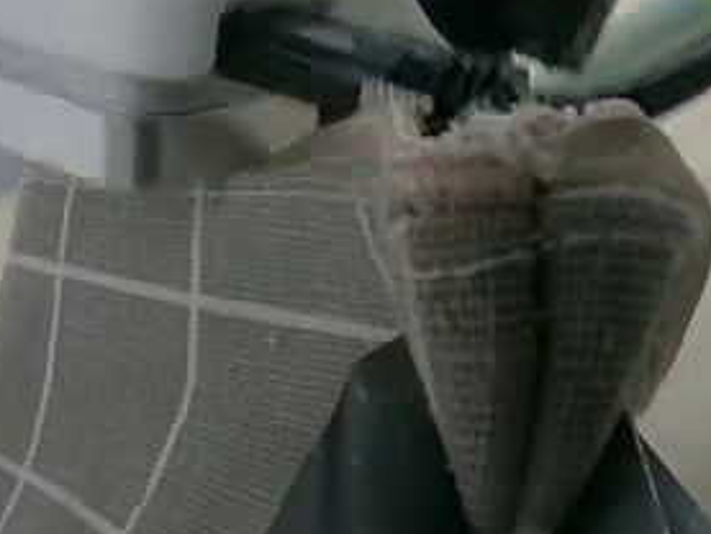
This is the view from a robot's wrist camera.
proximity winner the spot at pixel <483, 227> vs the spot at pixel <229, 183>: spot at pixel <483, 227>
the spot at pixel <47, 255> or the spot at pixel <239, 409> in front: spot at pixel <239, 409>
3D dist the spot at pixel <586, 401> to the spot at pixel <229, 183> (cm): 8.3
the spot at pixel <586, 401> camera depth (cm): 6.3
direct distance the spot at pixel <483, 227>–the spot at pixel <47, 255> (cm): 13.4
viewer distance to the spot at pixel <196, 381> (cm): 13.1
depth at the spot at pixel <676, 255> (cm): 6.3
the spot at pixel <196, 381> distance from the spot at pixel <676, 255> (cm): 8.0
